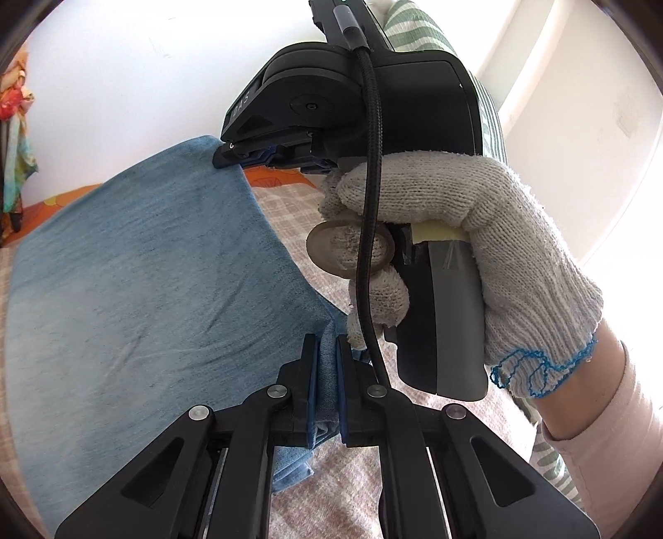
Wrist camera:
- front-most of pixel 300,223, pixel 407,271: pixel 407,271
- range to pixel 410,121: 67 mm
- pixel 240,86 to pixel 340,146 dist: 339 mm
